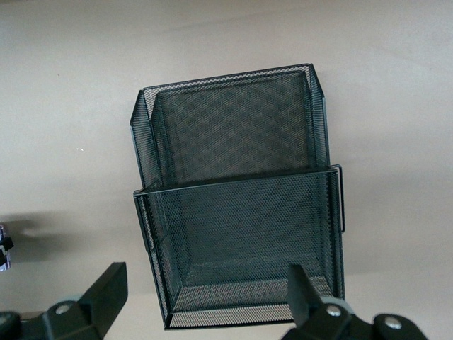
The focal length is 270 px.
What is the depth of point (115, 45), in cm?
45.1
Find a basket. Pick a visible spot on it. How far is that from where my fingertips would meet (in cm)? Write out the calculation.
Where the fingertips would meet: at (210, 270), depth ≈ 16.4 cm
Basket: at (238, 202), depth ≈ 47.6 cm
Ahead = object depth - fingertip depth = 47.6 - 16.4 = 31.2 cm
Right of the fingertips ≈ 2.8 cm
Down from the fingertips ≈ -0.6 cm
Straight-line distance = √(ahead² + right² + down²) = √(31.2² + 2.8² + (-0.6)²) = 31.3 cm
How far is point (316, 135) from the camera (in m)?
0.39
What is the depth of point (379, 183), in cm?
46.1
